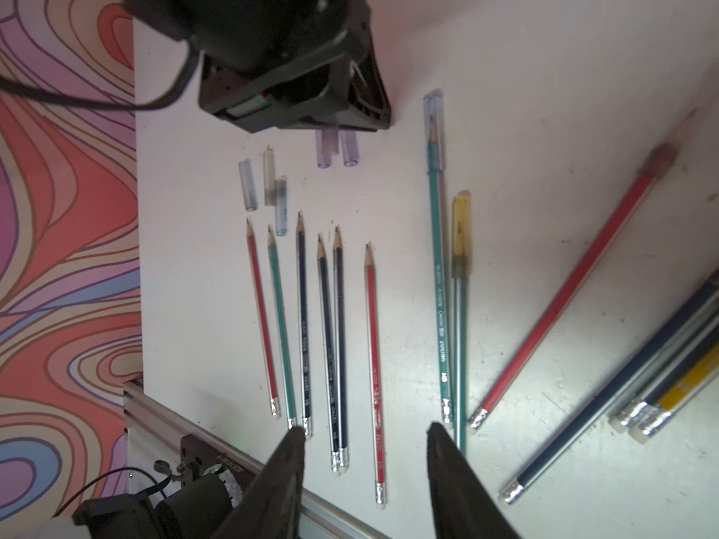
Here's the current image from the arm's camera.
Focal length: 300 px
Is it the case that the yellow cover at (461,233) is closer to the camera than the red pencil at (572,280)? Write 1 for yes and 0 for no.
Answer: 0
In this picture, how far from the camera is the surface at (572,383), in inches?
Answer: 6in
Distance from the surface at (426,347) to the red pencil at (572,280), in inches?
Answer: 4in
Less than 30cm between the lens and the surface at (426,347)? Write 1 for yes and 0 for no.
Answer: 1
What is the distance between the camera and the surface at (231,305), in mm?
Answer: 340mm
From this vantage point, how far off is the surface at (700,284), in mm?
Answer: 132mm
